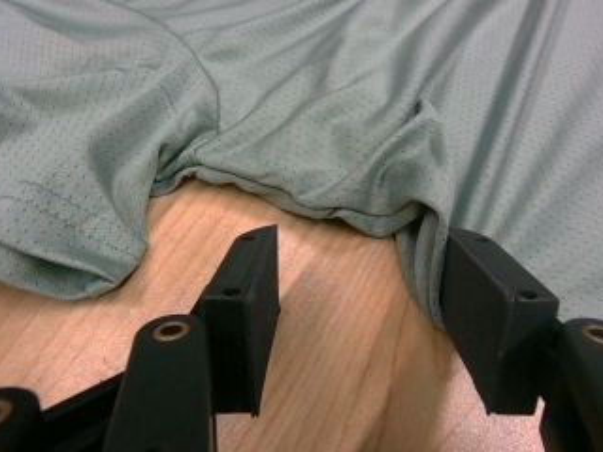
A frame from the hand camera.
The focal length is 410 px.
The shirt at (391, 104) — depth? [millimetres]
130 mm

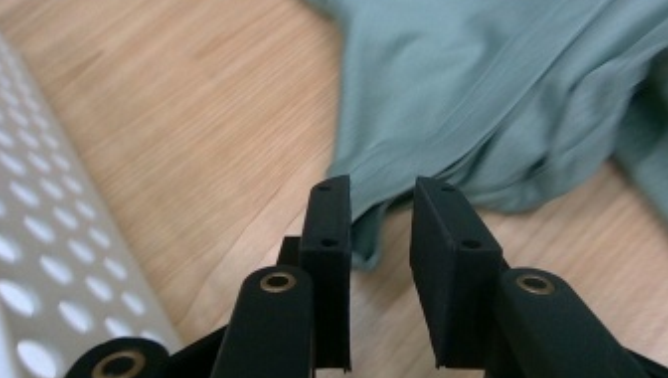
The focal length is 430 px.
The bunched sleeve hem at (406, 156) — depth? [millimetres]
139 mm

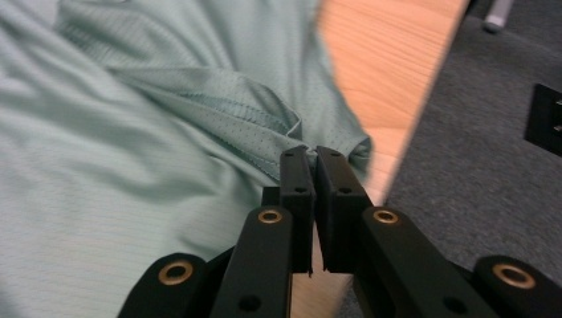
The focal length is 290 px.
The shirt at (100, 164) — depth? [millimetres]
119 mm

